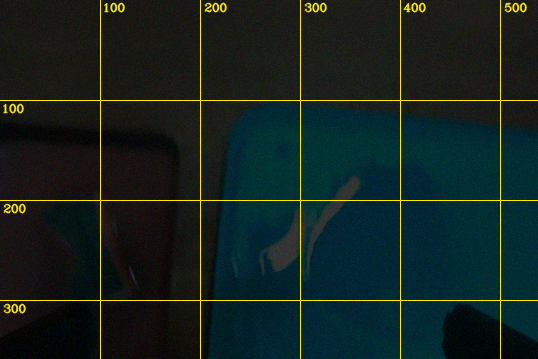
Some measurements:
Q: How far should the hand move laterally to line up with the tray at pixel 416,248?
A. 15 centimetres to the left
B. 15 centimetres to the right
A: B
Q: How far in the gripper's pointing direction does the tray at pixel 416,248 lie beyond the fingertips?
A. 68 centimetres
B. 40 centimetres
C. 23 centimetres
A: C
